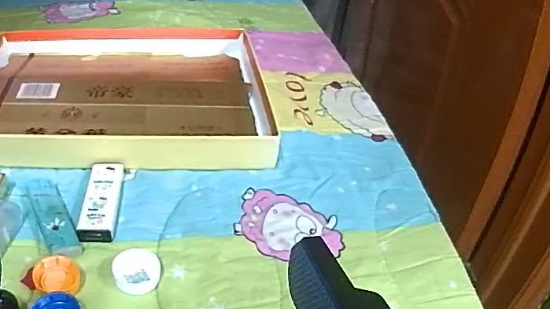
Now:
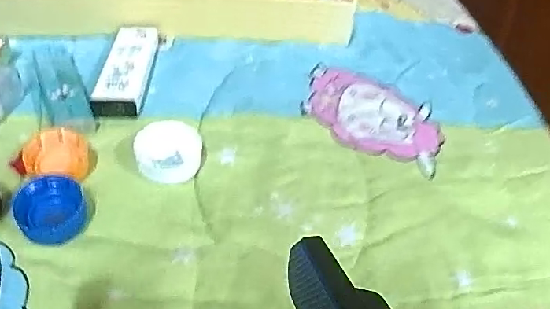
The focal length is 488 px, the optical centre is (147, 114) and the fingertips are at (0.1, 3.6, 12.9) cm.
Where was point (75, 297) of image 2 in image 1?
out of view
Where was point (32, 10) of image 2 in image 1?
[21, 147]
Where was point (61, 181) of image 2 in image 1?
[63, 295]
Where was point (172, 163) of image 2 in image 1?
[139, 279]
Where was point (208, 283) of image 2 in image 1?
out of view
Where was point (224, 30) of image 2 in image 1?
[175, 162]
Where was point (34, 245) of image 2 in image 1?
out of view
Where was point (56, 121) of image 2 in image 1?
[52, 248]
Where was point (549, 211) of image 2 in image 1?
[428, 294]
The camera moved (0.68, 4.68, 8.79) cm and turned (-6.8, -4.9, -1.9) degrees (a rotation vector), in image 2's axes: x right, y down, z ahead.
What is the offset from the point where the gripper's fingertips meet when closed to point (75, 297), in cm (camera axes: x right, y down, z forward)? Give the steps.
Match in image 1: out of view, so can't triangulate
Estimated depth ≈ 17.0 cm
Right of the camera ≈ -2.7 cm
Down from the camera ≈ 6.8 cm
From the fingertips = (right, down, depth) − fingertips = (-2.7, 6.8, 17.0) − (0.1, 3.6, 12.9) = (-2.8, 3.2, 4.1) cm
Would the fingertips close on that exact spot? no
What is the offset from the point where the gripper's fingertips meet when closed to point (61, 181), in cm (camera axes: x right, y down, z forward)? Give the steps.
Match in image 1: (63, 295)
Lens distortion: too large to triangulate
Estimated depth ≈ 20.1 cm
Right of the camera = (x − centre x) × depth / focal length = (61 − 147) × 20.1 / 488 = -3.5 cm
Down from the camera = (y − centre y) × depth / focal length = (181 − 114) × 20.1 / 488 = 2.8 cm
From the fingertips = (right, down, depth) − fingertips = (-3.5, 2.8, 20.1) − (0.1, 3.6, 12.9) = (-3.6, -0.8, 7.2) cm
Would the fingertips close on that exact spot? no
